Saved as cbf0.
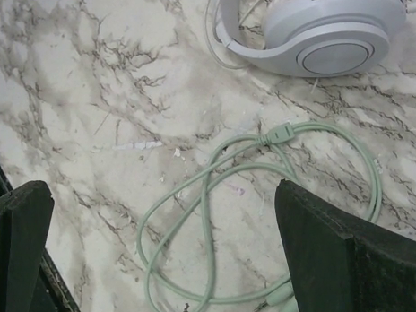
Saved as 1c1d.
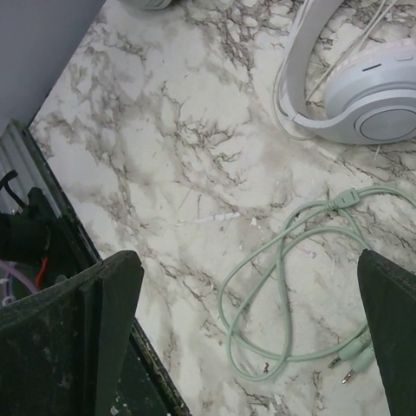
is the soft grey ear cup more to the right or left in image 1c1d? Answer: Right
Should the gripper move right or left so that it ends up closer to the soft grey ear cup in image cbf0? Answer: Right
